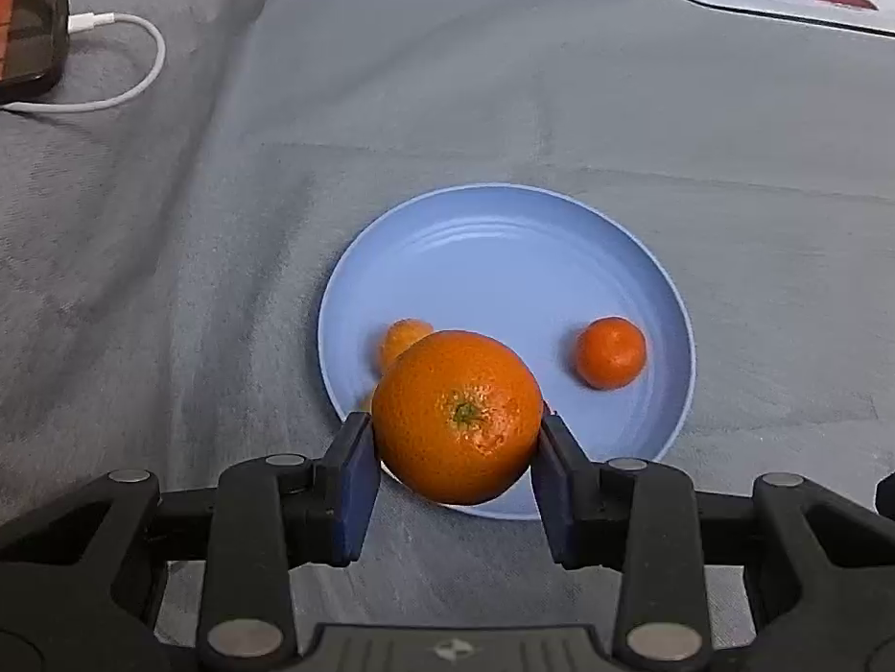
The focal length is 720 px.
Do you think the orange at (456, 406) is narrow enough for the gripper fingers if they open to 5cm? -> yep
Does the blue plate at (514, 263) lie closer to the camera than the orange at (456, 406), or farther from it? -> farther
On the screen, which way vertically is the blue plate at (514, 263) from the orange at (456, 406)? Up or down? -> up
